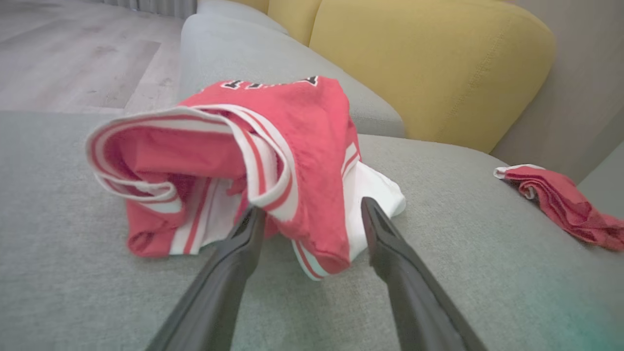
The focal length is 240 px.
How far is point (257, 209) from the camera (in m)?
0.092
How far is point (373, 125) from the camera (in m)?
0.605
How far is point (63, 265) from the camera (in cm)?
11.1
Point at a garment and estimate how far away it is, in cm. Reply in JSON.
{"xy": [254, 146], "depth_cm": 9.4}
